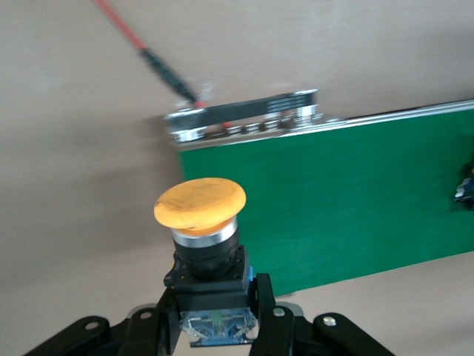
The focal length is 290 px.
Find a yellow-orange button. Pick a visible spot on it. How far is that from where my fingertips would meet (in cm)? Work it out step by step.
Where the fingertips would meet: pixel (221, 289), depth ≈ 16.4 cm
Yellow-orange button: pixel (195, 205), depth ≈ 11.4 cm
Forward = object depth − fingertip depth = 11.4 − 16.4 = -5.0 cm
Right of the fingertips ≈ -0.7 cm
Down from the fingertips ≈ -5.3 cm
Distance = √(forward² + right² + down²) = √((-5.0)² + (-0.7)² + (-5.3)²) = 7.3 cm
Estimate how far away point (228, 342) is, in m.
0.14
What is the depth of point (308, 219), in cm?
24.3
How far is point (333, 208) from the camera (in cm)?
24.3
